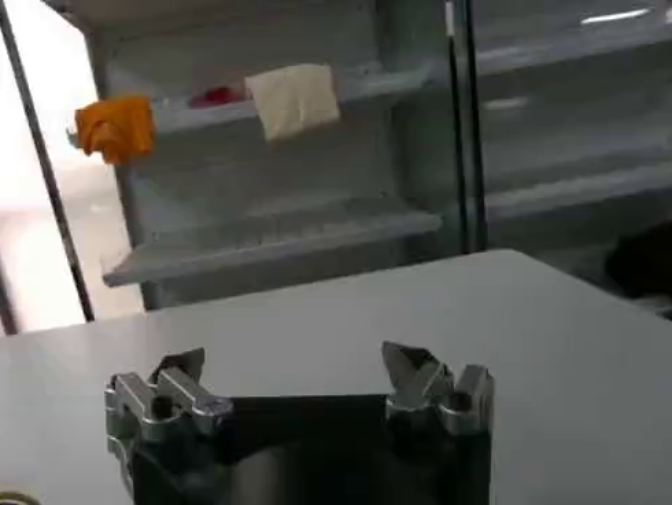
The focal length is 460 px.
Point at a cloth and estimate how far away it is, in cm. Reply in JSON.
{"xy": [294, 89], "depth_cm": 110.9}
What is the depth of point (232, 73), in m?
1.471
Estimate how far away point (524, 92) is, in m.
1.464
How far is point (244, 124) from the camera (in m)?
1.469
